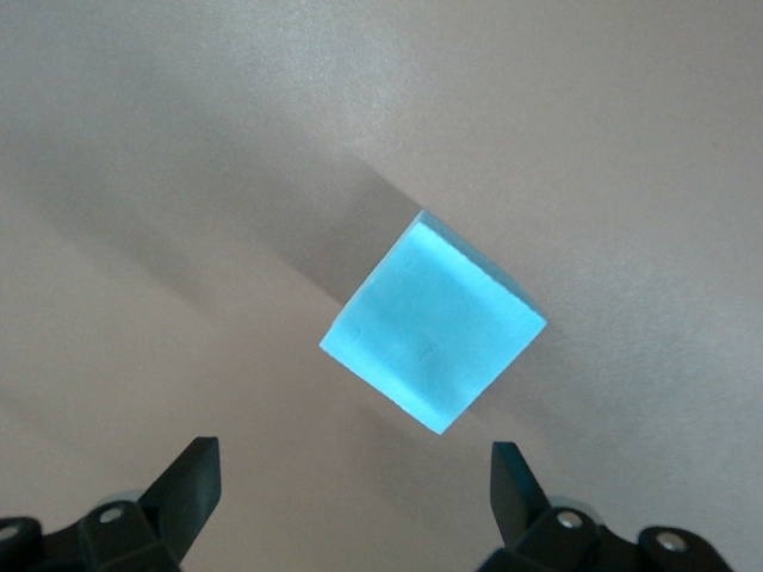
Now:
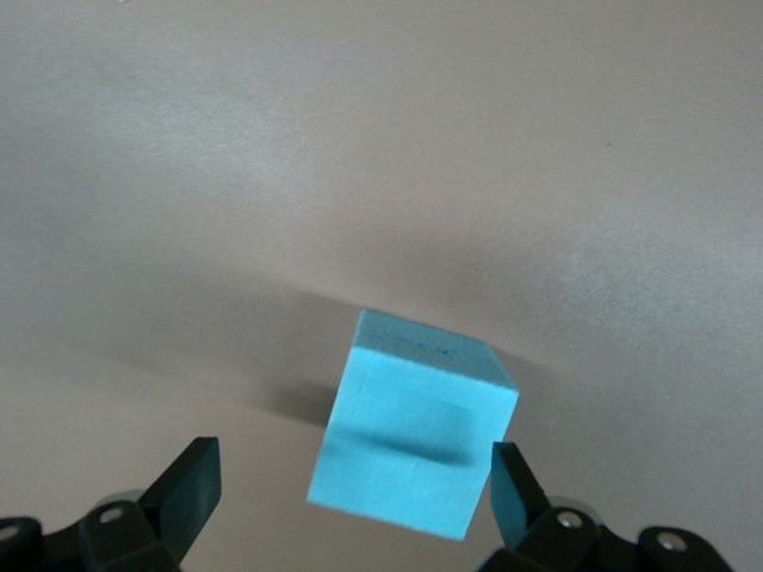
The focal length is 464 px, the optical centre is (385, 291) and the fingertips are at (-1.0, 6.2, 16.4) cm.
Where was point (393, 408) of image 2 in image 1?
[429, 294]
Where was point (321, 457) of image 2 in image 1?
[342, 315]
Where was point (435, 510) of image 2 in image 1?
[428, 400]
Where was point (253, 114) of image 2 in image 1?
out of view
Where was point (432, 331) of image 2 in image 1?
[477, 253]
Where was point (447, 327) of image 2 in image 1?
[491, 257]
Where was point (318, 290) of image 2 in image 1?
[388, 175]
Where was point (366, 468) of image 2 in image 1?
[380, 342]
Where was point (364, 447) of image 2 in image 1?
[385, 321]
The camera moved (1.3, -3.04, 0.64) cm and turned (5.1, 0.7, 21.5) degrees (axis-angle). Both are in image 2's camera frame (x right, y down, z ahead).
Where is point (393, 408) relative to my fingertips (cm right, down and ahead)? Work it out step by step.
Same point in image 1: (429, 294)
Lens distortion: small
Corrected for the turn = (429, 294) rotated by (-5.1, -0.7, -21.5) degrees = (429, 319)
Parallax in y = 319 - 408 = -89 px
Pixels from centre = 319 - 291 = 28 px
Depth = (focal length * move down - pixels from centre * move ahead) / parallax = (464 * (-3.04) - 28 * 0.64) / (-89) = (-1410.56 - 17.92) / (-89) = -1428.48 / (-89) = 16.1 cm
Right of the camera = (x - centre x) * depth / focal length = (393 - 385) * 16.1 / 464 = 0.3 cm
Down from the camera = (y - centre y) * depth / focal length = (408 - 291) * 16.1 / 464 = 4.1 cm
From the fingertips = (right, down, depth) - fingertips = (0.3, 4.1, 16.1) - (-1.0, 6.2, 16.4) = (1.3, -2.1, -0.3) cm
Between the fingers? no
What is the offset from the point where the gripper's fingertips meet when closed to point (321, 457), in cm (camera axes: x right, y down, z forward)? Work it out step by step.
Same point in image 1: (342, 315)
Lens distortion: small
Corrected for the turn = (342, 315) rotated by (-5.1, -0.7, -21.5) degrees = (356, 371)
Parallax in y = 371 - 457 = -86 px
Pixels from centre = 371 - 291 = 80 px
Depth = (focal length * move down - pixels from centre * move ahead) / parallax = (464 * (-3.04) - 80 * 0.64) / (-86) = (-1410.56 - 51.2) / (-86) = -1461.76 / (-86) = 17.0 cm
Right of the camera = (x - centre x) * depth / focal length = (321 - 385) * 17.0 / 464 = -2.3 cm
Down from the camera = (y - centre y) * depth / focal length = (457 - 291) * 17.0 / 464 = 6.1 cm
From the fingertips = (right, down, depth) - fingertips = (-2.3, 6.1, 17.0) - (-1.0, 6.2, 16.4) = (-1.3, -0.1, 0.6) cm
Between the fingers? maybe
